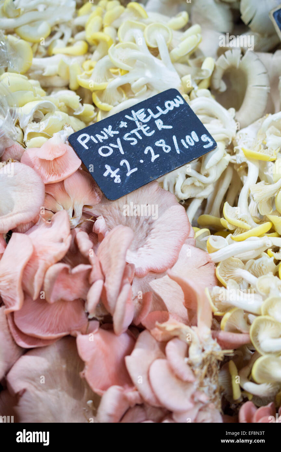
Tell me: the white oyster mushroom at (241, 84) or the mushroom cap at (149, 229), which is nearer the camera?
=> the mushroom cap
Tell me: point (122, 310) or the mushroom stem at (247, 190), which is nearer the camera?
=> point (122, 310)
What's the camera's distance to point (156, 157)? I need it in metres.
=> 0.339 metres
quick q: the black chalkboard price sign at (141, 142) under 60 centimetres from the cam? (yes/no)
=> yes
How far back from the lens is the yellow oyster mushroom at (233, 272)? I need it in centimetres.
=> 31.4 centimetres
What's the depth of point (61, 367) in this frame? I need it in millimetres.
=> 276 millimetres
